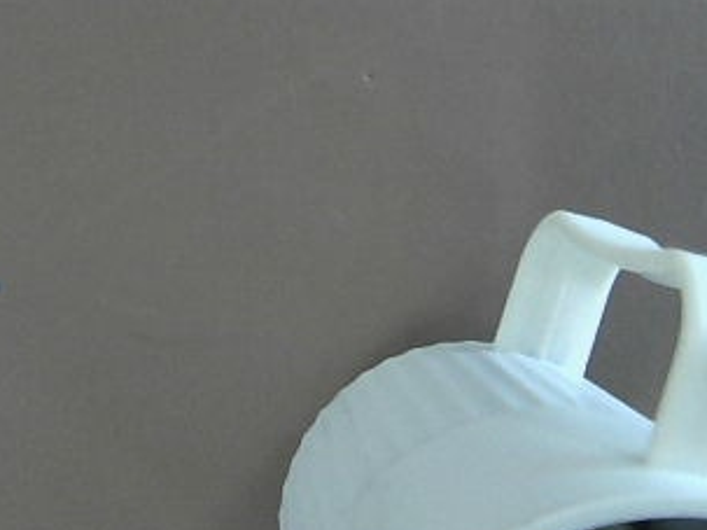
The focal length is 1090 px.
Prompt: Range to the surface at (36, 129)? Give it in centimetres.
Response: The surface at (36, 129) has a depth from the camera of 22.4 centimetres.

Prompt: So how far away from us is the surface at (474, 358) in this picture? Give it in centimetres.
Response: The distance between the lens and the surface at (474, 358) is 23.1 centimetres.

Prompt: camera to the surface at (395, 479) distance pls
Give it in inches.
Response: The z-distance from the camera to the surface at (395, 479) is 7.2 inches.

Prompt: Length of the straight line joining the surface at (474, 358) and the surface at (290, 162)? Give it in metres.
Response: A straight line from the surface at (474, 358) to the surface at (290, 162) would be 0.056 metres long.

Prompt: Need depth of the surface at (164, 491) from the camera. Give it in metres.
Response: The surface at (164, 491) is at a depth of 0.233 metres.

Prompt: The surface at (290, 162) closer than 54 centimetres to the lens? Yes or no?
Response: yes

